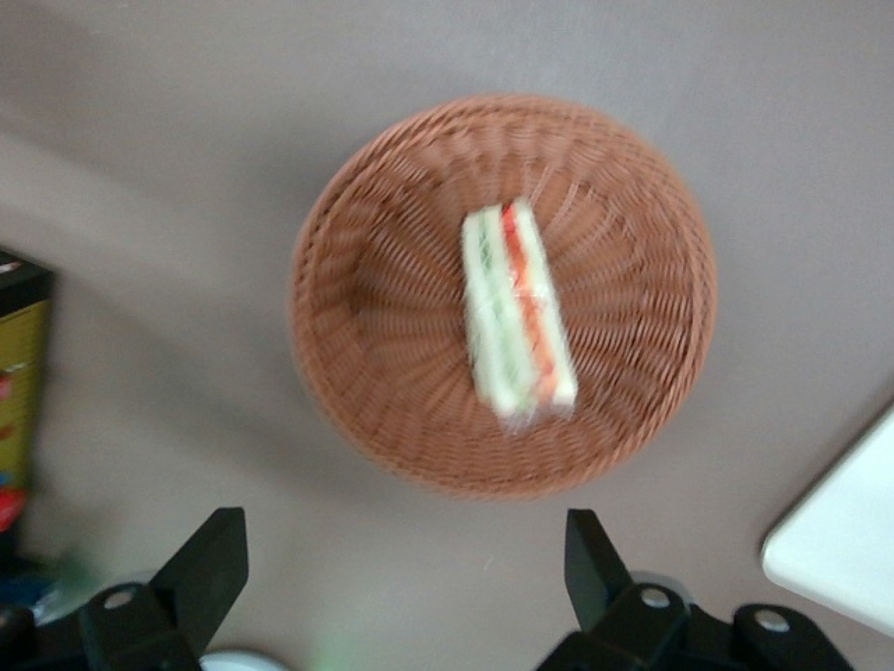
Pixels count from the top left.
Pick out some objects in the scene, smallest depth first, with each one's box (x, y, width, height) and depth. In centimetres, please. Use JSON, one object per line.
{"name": "wrapped sandwich", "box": [462, 199, 115, 232], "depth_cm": 31.7}
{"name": "yellow black box", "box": [0, 249, 54, 240], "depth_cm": 40.8}
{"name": "brown wicker basket", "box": [291, 95, 424, 403], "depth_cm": 41.7}
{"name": "white tray", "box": [763, 408, 131, 228], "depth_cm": 49.5}

